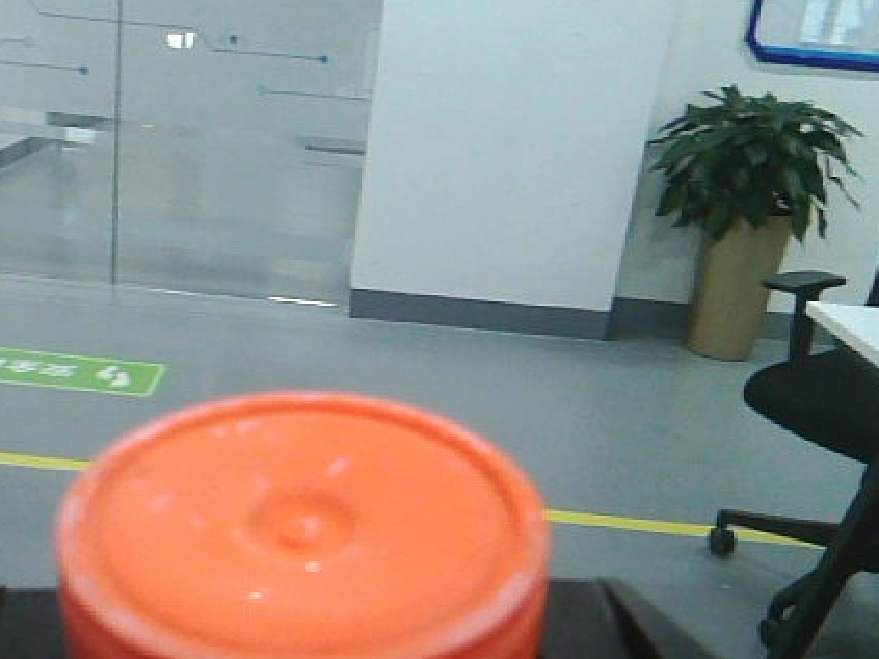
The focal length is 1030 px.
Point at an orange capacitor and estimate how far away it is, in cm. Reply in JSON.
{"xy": [304, 635], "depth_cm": 7.6}
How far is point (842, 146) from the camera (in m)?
3.838
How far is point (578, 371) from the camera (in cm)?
357.6
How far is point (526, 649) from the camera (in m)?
0.082
